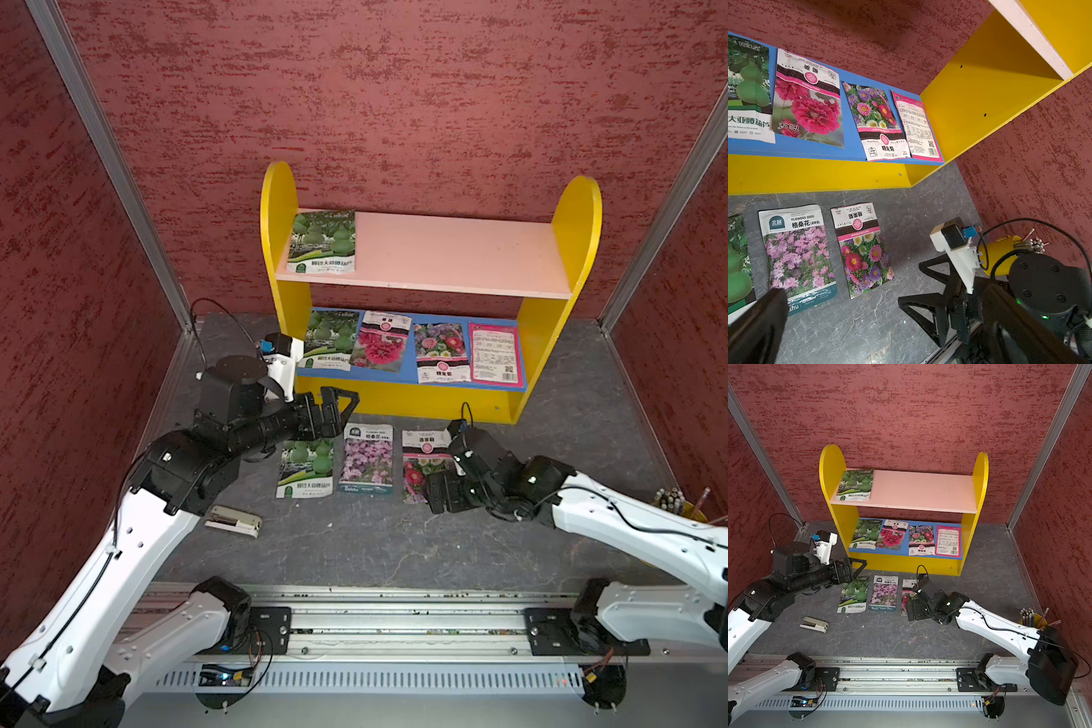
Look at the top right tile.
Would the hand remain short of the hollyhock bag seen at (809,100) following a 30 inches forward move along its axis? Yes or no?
no
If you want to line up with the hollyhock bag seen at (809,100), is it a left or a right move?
left
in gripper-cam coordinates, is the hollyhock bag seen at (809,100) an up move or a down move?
up
